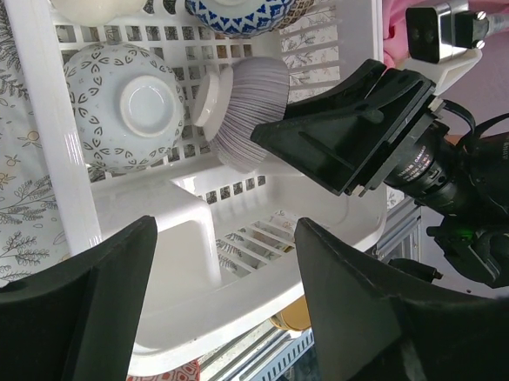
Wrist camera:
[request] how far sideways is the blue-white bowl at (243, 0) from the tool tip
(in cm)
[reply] 1.3 to the right
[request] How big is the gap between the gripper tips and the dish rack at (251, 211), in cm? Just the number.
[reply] 28.1
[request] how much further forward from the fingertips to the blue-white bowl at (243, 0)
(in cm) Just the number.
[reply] 20.7
